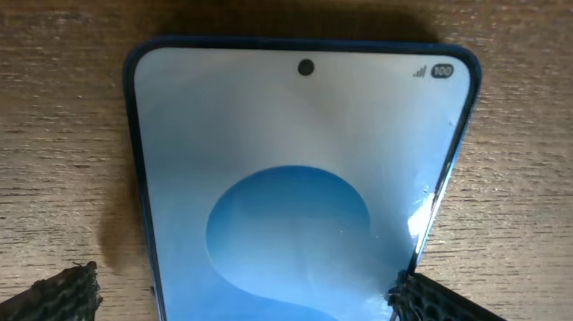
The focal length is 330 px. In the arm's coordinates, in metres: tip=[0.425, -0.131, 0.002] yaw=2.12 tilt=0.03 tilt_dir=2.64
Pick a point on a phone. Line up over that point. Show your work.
Phone: at (298, 132)
Going straight down, the gripper lands at: (249, 285)
Error right in the picture ≈ 0.010 m
Error up in the picture ≈ 0.048 m
Picture right, in the arm's axes = (cos(yaw), sin(yaw)) = (cos(2.12), sin(2.12)) = (-0.522, 0.853)
Picture up, in the arm's axes = (-sin(yaw), cos(yaw)) = (-0.853, -0.522)
Move = error right * picture right + error up * picture up = 0.010 * (-0.522, 0.853) + 0.048 * (-0.853, -0.522) = (-0.046, -0.017) m
Target = tip + move = (0.425, -0.131) + (-0.046, -0.017) = (0.379, -0.148) m
Length of the move = sqrt((-0.046)^2 + (-0.017)^2) = 0.049 m
Lined up already (within 0.02 m)? 0.049 >= 0.02, so no
